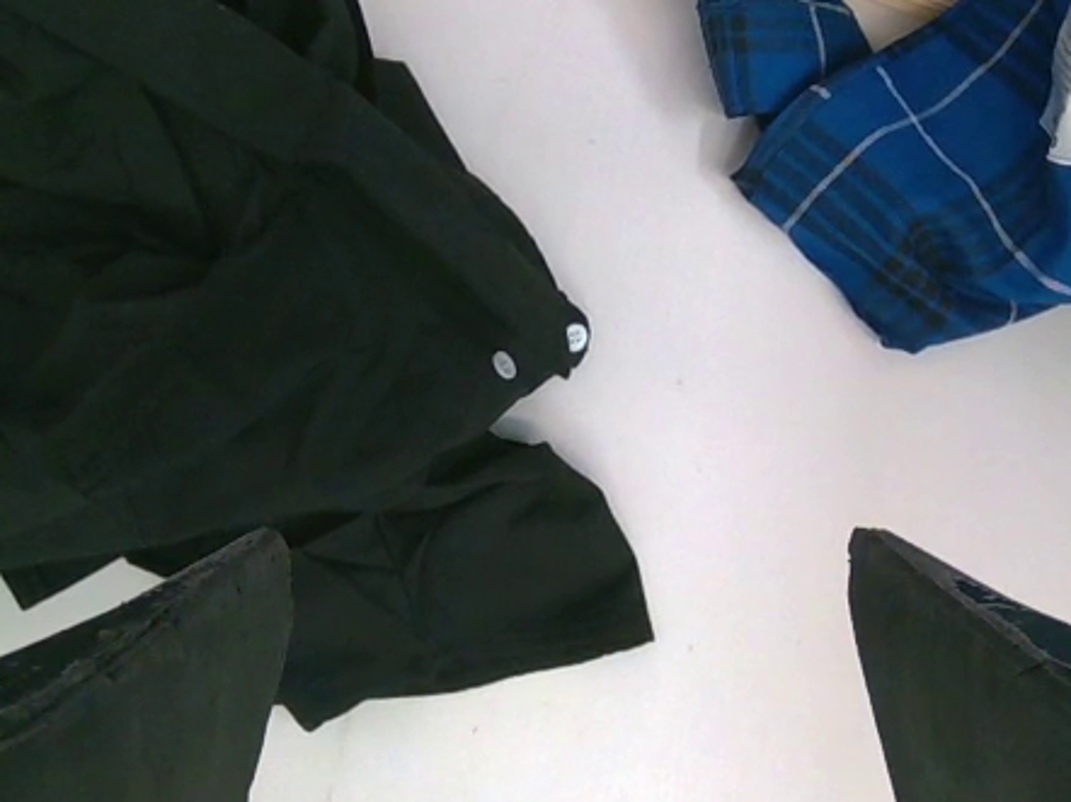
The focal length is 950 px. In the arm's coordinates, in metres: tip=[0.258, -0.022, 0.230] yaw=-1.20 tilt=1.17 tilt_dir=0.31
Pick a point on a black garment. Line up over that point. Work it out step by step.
Black garment: at (163, 277)
Spot straight below the gripper: (489, 651)
Gap right in the picture ≈ -0.107 m
Gap up in the picture ≈ 0.106 m
Picture right, in the arm's axes = (cos(yaw), sin(yaw)) = (cos(-1.20), sin(-1.20)) = (0.362, -0.932)
Picture up, in the arm's axes = (-sin(yaw), cos(yaw)) = (0.932, 0.362)
Move = gap right × picture right + gap up × picture up = -0.107 × (0.362, -0.932) + 0.106 × (0.932, 0.362) = (0.060, 0.138) m
Goal = tip + move = (0.258, -0.022) + (0.060, 0.138) = (0.318, 0.116) m
Length of the move = √(0.060² + 0.138²) = 0.150 m
Already lined up (within 0.02 m)? 0.150 ≥ 0.02, so no
